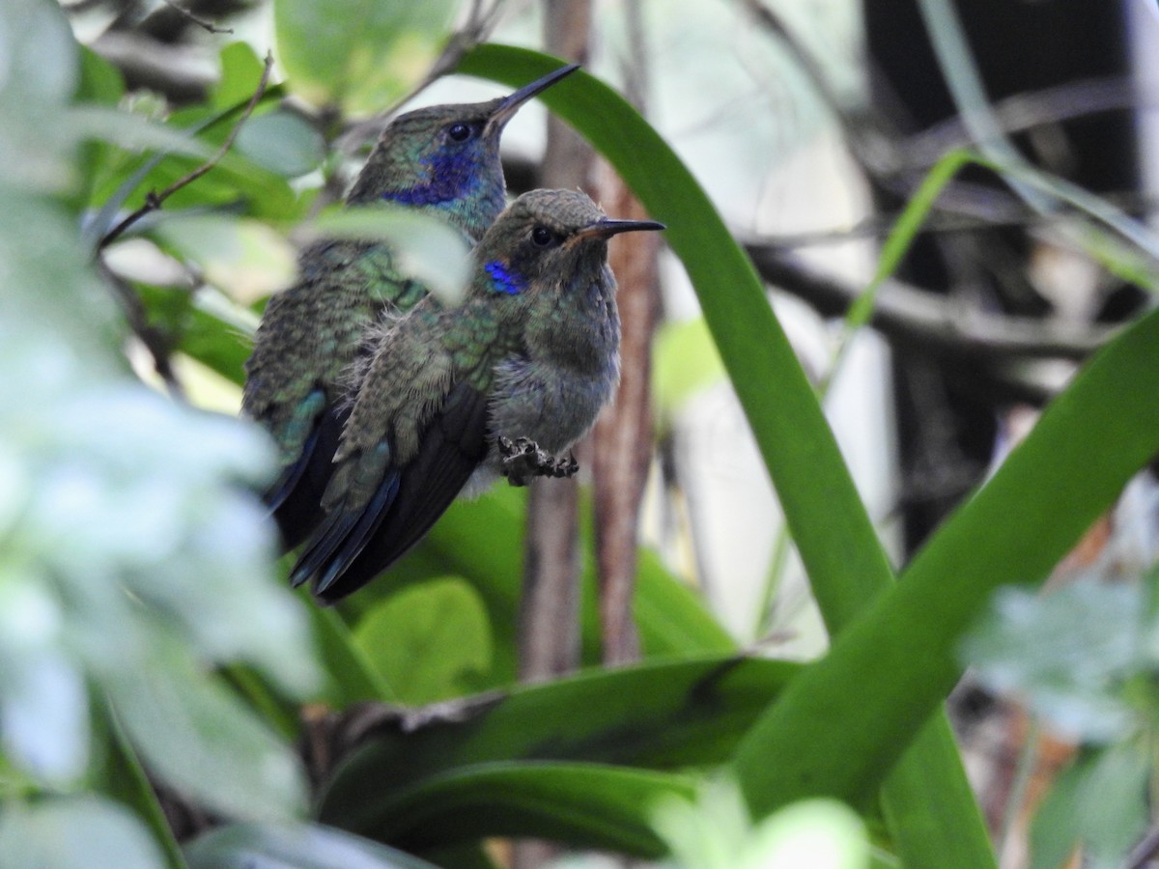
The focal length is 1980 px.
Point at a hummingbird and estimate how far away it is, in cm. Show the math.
Location: (367, 288)
Edge pixels: (267, 503), (569, 65)
Size in pixels = sqrt((569 - 267)**2 + (503 - 65)**2) = 532 px
True size ~ 9.8 cm
Depth = focal length * true size / size in pixels = 1980 * 9.8 / 532 = 36.5 cm
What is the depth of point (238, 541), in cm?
25.2
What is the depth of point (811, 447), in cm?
51.0
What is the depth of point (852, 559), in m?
0.535
